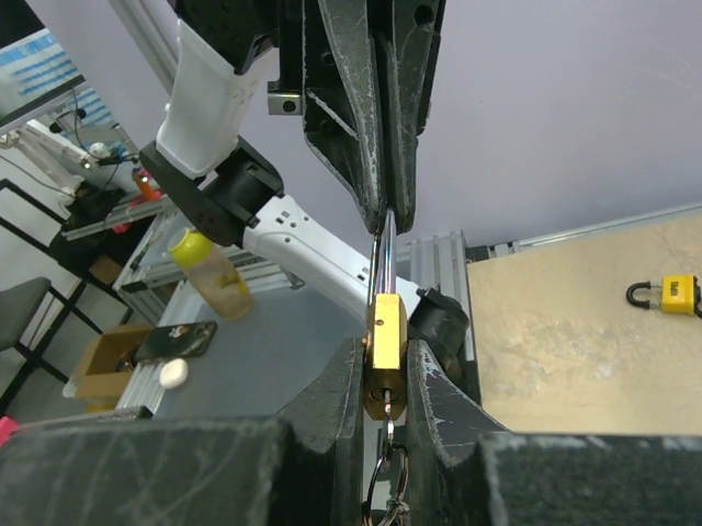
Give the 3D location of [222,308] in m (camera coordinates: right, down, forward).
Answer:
(-0.222, 0.079, 0.850)

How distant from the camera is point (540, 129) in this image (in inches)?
26.08

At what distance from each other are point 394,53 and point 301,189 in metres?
0.608

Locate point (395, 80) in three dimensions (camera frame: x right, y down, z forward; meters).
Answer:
(0.017, -0.067, 0.175)

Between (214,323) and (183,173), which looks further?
(214,323)

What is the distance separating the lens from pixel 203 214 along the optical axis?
20.05 inches

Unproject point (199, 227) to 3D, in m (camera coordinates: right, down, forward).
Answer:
(-0.163, -0.038, 0.531)

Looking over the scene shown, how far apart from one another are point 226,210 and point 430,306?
234 mm

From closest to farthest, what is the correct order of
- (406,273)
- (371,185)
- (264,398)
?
(371,185) → (264,398) → (406,273)

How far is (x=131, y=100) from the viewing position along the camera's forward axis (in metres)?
0.878

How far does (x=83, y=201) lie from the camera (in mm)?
1497

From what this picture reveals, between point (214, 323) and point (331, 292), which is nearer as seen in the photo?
point (331, 292)

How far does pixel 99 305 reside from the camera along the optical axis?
275.5 centimetres

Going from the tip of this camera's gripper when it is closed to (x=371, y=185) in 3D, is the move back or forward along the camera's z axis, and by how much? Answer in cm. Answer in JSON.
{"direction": "forward", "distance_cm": 2.3}

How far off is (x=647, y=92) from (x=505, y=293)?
333mm

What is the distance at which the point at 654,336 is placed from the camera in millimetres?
536

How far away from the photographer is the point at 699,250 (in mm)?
595

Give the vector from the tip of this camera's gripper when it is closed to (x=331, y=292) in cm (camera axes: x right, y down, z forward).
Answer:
(-3.2, 0.4, 38.3)

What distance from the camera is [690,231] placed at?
622 mm

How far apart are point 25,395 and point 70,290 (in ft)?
1.964

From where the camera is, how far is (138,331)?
4.903 feet

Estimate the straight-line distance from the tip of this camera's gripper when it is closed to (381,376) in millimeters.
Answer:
42

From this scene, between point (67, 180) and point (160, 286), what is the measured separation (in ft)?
1.864

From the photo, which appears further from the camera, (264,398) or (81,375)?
(81,375)

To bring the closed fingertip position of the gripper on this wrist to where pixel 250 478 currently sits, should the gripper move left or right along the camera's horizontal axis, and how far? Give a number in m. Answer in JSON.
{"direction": "left", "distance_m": 0.018}

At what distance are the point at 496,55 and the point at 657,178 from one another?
32.1 centimetres

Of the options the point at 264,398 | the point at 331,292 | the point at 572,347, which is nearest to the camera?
the point at 331,292
